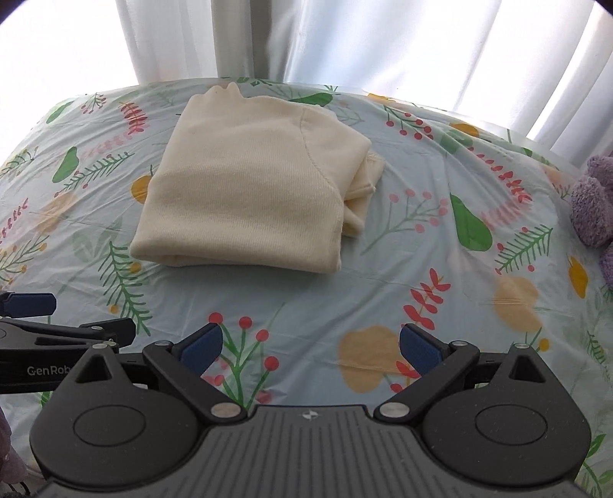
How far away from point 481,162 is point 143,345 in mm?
480

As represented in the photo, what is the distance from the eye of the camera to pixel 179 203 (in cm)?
24.0

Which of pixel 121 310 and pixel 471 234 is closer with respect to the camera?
pixel 121 310

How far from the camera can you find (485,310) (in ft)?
0.807

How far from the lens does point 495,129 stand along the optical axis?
0.434m

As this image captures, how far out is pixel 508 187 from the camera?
33.9 centimetres

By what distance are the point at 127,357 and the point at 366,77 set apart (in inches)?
21.96

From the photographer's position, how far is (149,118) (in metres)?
0.372

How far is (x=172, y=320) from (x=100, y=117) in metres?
0.443

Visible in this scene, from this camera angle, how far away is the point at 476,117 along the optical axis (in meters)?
0.460

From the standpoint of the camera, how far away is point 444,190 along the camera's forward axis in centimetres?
32.2

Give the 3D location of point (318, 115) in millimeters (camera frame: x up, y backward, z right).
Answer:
(181, -326, 9)

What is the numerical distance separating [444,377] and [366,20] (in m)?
0.513

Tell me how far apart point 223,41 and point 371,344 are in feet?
1.716

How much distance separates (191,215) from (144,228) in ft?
0.158

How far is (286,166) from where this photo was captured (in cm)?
25.6

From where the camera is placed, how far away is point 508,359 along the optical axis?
0.070 metres

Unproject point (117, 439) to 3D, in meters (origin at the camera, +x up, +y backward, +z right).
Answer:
(-0.036, -0.039, -0.039)

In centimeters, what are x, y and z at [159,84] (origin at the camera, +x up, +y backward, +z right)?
(33.7, -41.7, -29.0)

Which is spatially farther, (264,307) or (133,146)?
(133,146)

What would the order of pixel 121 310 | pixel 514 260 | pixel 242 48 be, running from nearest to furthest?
pixel 121 310, pixel 514 260, pixel 242 48

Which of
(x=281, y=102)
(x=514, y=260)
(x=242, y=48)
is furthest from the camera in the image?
(x=242, y=48)

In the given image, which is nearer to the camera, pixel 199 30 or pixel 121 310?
pixel 121 310
